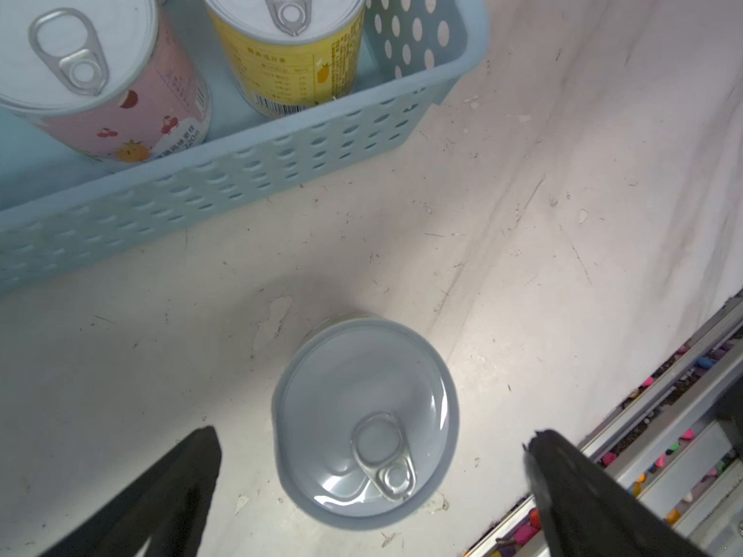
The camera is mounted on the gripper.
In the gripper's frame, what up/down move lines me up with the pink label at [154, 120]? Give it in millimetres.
77 millimetres up
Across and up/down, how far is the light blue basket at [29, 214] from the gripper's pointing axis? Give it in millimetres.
102 millimetres left, 58 millimetres up
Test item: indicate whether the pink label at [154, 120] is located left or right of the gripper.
left
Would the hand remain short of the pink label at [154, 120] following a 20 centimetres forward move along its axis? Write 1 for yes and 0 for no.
0
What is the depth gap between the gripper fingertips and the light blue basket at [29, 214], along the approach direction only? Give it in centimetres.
2.8 centimetres
